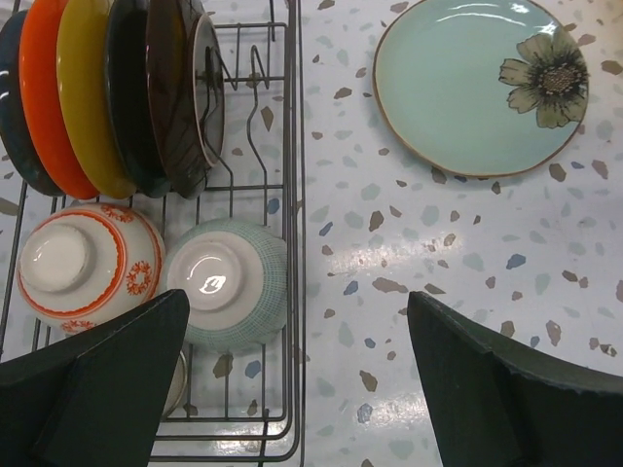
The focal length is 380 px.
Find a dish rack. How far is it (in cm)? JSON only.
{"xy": [295, 146], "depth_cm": 35.9}
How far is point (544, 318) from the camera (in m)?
0.325
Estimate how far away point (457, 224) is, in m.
0.345
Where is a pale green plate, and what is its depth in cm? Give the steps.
Position in the image: (477, 83)
Edge pixels: (374, 89), (588, 89)
Size in the image = 588 - 374 = 214 px
Real size ≈ 19.6 cm
Distance from the camera = focal length * real size / size in the image = 380 * 19.6 / 214 = 34.8 cm
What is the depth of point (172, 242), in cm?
34.8
